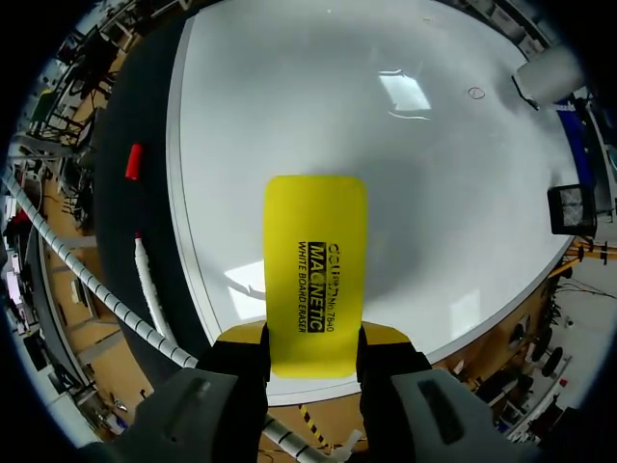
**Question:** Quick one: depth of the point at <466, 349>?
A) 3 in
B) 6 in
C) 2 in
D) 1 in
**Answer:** B

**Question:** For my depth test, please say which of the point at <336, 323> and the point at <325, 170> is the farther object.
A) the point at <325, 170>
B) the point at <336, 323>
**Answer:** A

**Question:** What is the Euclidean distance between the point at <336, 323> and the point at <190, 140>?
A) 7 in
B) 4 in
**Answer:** A

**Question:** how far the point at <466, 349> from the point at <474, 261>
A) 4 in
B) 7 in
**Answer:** A

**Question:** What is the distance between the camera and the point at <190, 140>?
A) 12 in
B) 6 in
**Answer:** B

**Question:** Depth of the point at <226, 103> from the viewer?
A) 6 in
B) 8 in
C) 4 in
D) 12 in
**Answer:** A

